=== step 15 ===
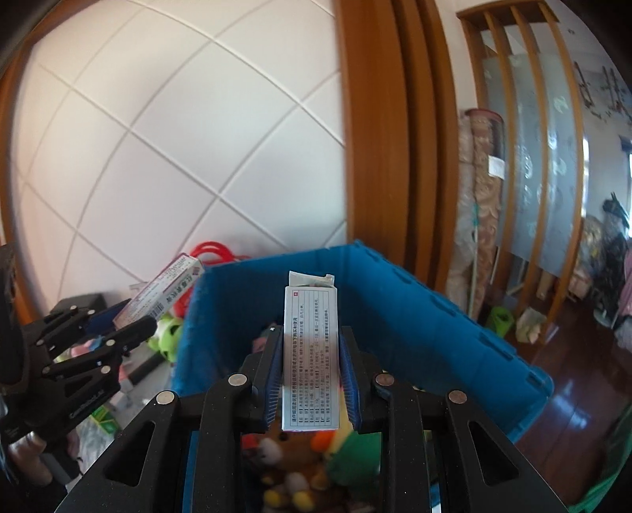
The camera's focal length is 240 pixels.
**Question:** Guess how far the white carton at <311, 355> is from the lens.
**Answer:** 0.108 m

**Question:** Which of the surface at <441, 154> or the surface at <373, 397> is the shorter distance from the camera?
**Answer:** the surface at <373, 397>

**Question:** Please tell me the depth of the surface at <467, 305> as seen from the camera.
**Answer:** 1.066 m

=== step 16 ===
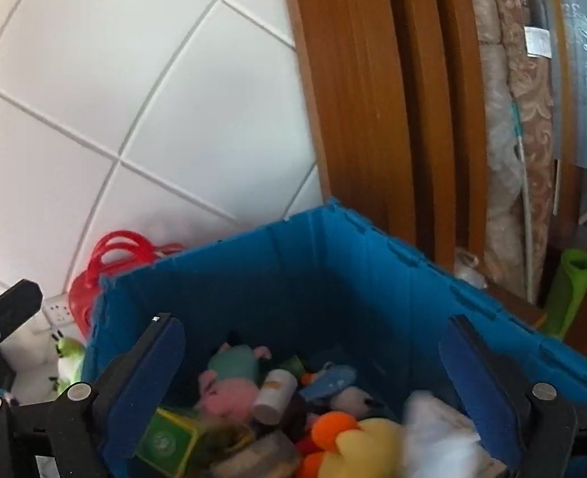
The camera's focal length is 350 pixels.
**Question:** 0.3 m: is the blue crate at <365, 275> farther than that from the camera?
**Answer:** yep

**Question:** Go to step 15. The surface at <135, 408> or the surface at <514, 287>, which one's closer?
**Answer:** the surface at <135, 408>

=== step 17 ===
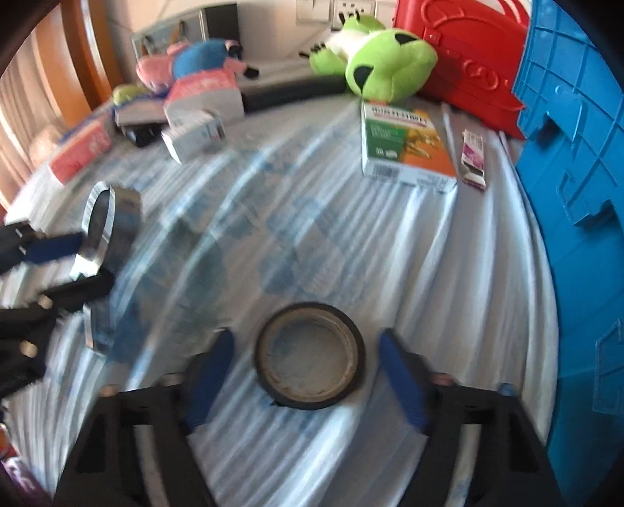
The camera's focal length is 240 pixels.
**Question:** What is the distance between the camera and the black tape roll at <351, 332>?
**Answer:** 0.121 m

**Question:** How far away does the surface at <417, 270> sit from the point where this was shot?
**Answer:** 0.144 m

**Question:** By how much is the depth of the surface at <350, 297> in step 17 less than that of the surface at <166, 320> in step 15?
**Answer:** 0.518 m

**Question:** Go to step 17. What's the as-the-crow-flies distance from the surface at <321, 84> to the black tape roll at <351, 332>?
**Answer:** 0.305 m

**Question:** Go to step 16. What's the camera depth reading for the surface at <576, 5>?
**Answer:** 0.691 m

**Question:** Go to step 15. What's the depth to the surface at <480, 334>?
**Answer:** 0.268 m

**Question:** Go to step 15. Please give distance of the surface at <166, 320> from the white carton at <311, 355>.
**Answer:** 0.723 m

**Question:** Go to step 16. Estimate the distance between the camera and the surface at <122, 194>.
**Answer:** 0.720 m

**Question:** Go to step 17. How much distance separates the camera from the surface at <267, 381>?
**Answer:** 0.108 m

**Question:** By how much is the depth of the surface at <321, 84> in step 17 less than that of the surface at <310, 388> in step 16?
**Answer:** 0.278 m

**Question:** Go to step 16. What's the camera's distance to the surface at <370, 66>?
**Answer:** 0.667 m

